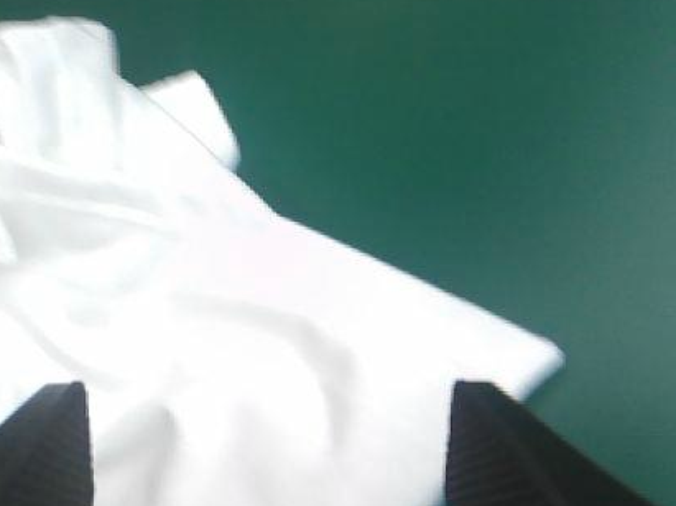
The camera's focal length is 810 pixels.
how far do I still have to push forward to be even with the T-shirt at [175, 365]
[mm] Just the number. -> 177
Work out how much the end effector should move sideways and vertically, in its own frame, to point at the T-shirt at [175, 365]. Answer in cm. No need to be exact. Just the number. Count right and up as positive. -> [-3, -9]
